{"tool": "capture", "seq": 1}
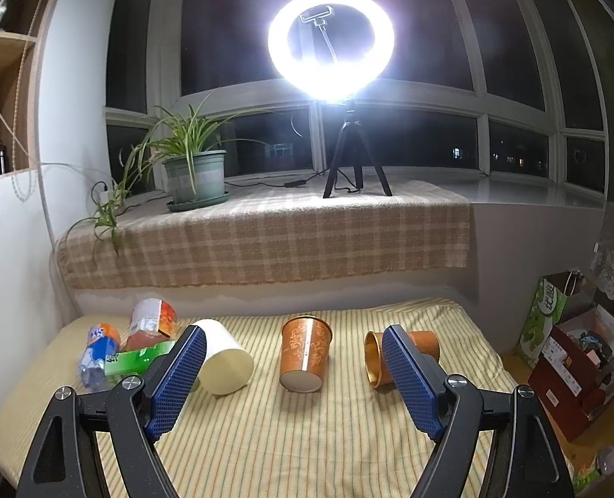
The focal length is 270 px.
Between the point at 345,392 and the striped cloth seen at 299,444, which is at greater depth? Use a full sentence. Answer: Between the point at 345,392 and the striped cloth seen at 299,444, the one lying at greater depth is the point at 345,392.
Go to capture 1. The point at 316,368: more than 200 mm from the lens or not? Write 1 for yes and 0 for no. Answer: 1
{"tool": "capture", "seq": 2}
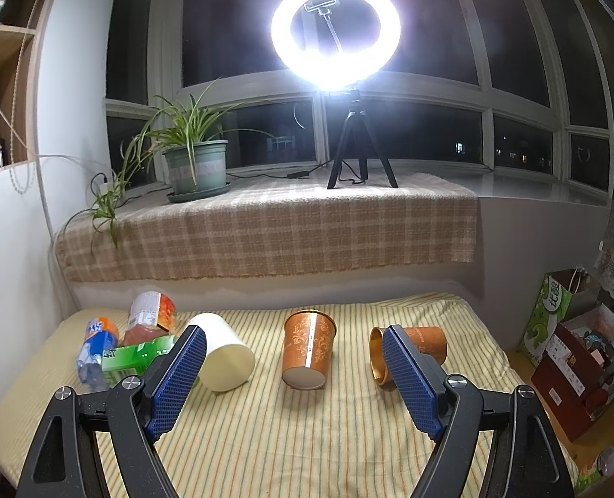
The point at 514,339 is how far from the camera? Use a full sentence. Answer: The point at 514,339 lies at roughly 555 mm from the camera.
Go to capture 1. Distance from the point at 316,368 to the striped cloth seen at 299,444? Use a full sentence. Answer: The direct distance between the striped cloth seen at 299,444 and the point at 316,368 works out to 94 mm.
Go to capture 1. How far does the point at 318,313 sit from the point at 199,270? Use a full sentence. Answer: As the crow flies, the point at 199,270 to the point at 318,313 is 234 mm.
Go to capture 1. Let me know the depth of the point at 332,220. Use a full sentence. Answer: From the lens, the point at 332,220 is about 437 mm away.
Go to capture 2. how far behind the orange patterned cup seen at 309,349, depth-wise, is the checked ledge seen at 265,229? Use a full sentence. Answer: The additional distance from the camera to the checked ledge seen at 265,229, beyond the orange patterned cup seen at 309,349, is 144 mm.
